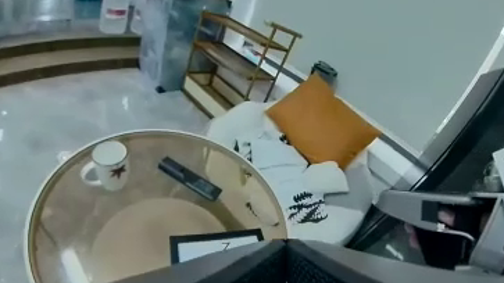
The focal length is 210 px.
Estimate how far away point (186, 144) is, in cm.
64.2
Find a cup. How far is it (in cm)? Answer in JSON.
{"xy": [108, 168], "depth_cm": 34.6}
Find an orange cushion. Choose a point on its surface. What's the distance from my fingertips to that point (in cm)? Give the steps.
Where the fingertips would meet: at (294, 235), depth: about 11.0 cm
Orange cushion: at (315, 121), depth: about 111.7 cm
Forward = object depth - fingertip depth = 111.7 - 11.0 = 100.7 cm
Right of the fingertips: about 18.5 cm
Down from the fingertips: about -14.8 cm
Straight-line distance = sqrt(forward^2 + right^2 + down^2) = sqrt(100.7^2 + 18.5^2 + (-14.8)^2) = 103.4 cm
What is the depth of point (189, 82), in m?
1.54
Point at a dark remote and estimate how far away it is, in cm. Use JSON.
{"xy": [181, 174], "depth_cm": 49.6}
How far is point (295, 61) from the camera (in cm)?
159.1
